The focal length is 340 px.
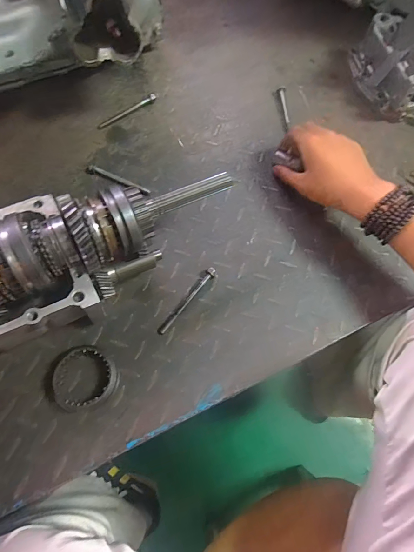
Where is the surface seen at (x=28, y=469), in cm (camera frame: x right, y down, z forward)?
(-18.9, 20.5, 35.5)

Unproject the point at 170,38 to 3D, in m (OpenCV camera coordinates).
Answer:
(-0.067, -0.436, 0.616)

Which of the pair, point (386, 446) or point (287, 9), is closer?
point (386, 446)

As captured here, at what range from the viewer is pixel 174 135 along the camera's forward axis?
0.54 meters

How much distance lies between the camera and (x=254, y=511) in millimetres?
599

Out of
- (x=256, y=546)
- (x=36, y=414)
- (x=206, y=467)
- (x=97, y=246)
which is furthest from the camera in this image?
(x=206, y=467)

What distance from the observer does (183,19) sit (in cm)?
63.3

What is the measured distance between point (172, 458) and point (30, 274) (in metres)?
0.73

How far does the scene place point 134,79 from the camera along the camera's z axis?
57.6cm

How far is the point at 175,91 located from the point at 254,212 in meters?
0.27

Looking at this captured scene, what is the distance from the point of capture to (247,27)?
0.64 meters

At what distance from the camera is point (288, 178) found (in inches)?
18.19

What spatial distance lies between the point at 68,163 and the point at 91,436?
0.39 metres

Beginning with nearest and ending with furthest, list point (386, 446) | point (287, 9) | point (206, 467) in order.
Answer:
point (386, 446)
point (287, 9)
point (206, 467)

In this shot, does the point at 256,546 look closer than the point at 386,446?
No

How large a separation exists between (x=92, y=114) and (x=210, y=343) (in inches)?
16.45

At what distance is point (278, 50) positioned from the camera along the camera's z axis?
614mm

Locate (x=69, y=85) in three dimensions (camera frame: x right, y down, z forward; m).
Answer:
(-0.230, -0.317, 0.559)

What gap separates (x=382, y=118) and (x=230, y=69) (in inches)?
10.71

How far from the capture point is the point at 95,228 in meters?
0.32

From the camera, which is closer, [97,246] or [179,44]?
[97,246]

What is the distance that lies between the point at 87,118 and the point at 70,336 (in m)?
0.36

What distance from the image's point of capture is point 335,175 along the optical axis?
40.2 cm
